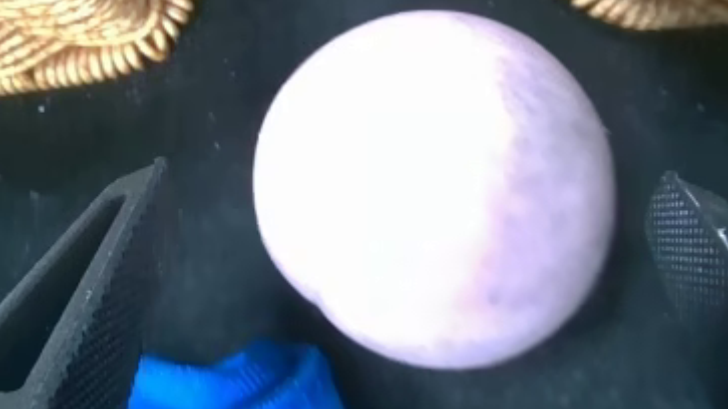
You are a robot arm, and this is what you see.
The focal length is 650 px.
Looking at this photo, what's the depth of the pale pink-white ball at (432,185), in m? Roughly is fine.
0.10
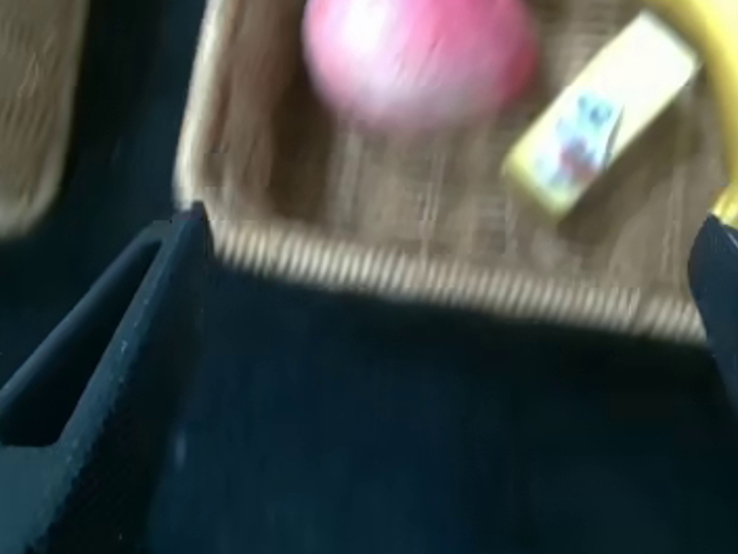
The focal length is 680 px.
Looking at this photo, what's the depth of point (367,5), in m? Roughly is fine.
0.19
